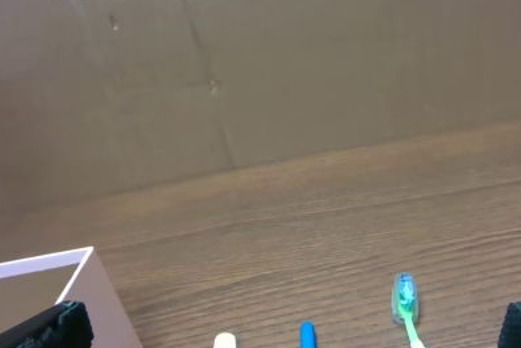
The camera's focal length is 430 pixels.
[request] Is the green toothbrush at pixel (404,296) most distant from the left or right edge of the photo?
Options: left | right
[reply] left
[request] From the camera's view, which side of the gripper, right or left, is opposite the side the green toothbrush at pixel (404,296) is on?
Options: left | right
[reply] left
